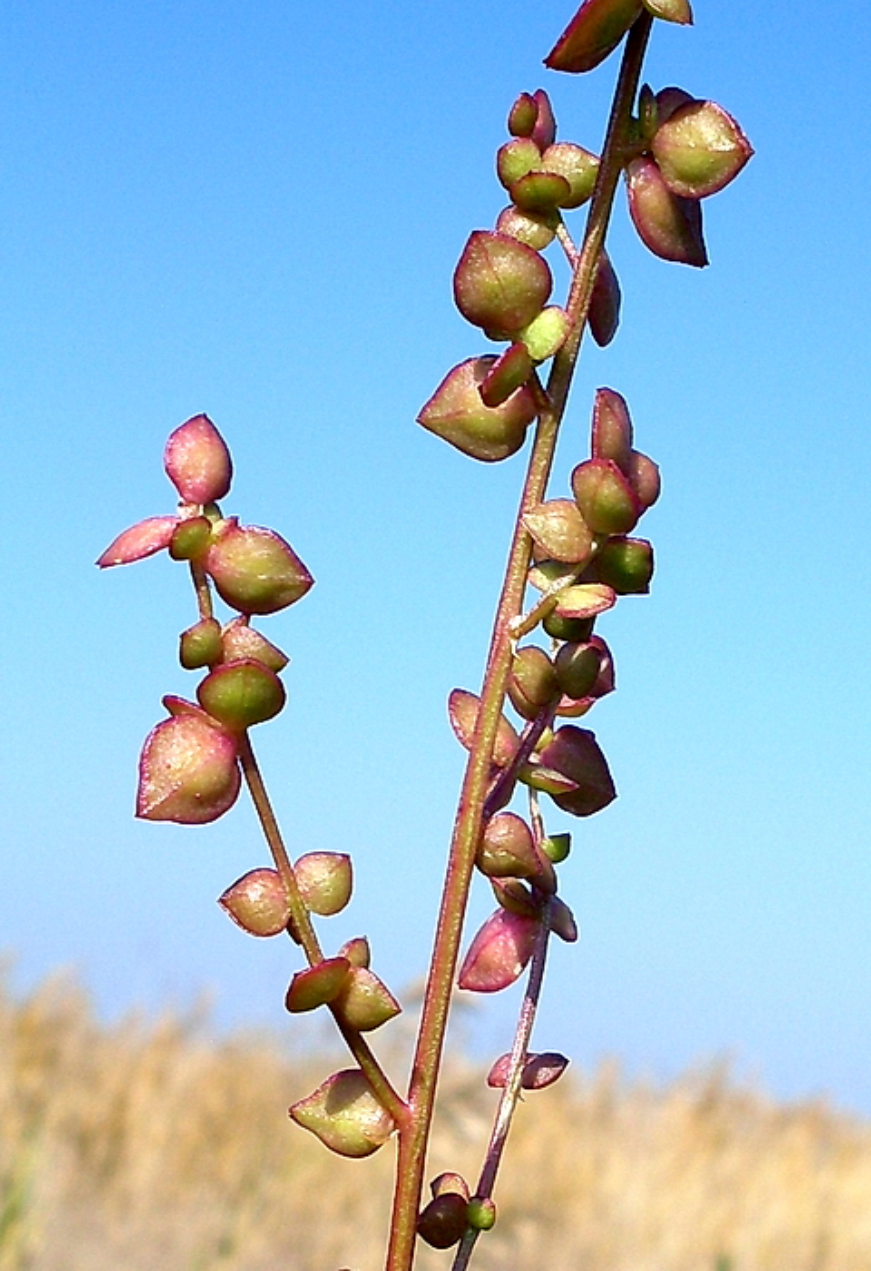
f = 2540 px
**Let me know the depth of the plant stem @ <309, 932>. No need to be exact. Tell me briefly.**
Somewhere near 13 cm.

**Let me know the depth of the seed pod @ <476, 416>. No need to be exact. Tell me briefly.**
Somewhere near 12 cm.

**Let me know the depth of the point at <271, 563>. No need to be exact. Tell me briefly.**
Somewhere near 12 cm.

